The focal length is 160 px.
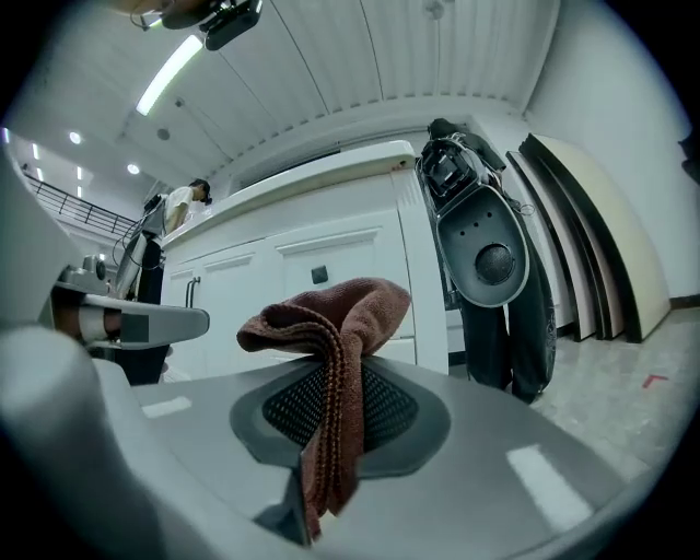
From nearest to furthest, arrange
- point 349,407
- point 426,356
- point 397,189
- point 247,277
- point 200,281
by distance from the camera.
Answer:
point 349,407 → point 426,356 → point 397,189 → point 247,277 → point 200,281

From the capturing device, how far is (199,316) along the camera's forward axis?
0.110 meters

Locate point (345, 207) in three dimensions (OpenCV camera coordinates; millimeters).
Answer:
(-9, -136, 316)

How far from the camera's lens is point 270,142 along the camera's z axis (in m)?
1.935

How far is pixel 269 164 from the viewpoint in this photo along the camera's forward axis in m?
2.064

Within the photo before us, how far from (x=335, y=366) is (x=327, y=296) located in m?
0.042

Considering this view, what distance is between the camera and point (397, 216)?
0.928 feet

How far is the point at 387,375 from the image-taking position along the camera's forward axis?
74 mm

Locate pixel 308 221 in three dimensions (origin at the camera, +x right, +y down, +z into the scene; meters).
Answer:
(-0.085, -0.113, 0.333)

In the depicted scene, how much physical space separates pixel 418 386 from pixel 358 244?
0.260m

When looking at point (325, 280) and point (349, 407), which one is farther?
point (325, 280)

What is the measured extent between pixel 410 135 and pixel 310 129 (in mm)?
1313

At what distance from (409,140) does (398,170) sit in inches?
79.43

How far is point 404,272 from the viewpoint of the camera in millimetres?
267

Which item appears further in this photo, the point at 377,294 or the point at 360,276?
the point at 360,276

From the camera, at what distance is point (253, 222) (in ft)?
1.246

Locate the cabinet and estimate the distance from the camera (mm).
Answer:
(427, 295), 252 mm

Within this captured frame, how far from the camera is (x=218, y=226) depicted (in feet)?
1.384
